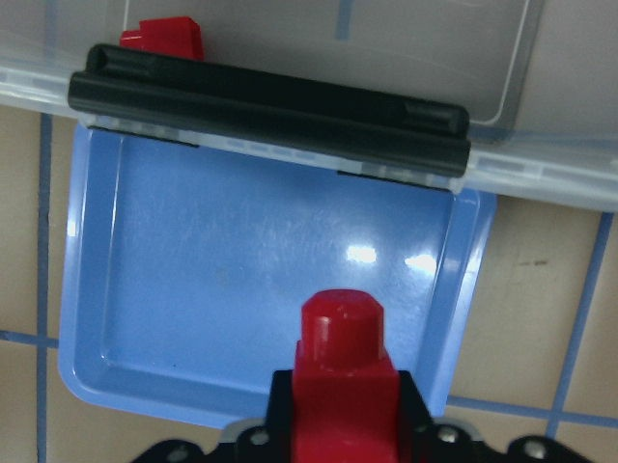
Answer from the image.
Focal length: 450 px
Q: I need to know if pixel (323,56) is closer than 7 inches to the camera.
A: Nope
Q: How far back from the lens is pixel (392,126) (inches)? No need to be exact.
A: About 8 inches
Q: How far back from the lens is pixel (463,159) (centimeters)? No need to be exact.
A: About 20 centimeters
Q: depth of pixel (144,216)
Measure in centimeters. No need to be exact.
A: About 39 centimeters
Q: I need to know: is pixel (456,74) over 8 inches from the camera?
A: Yep
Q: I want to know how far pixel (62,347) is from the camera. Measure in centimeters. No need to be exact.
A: About 38 centimeters
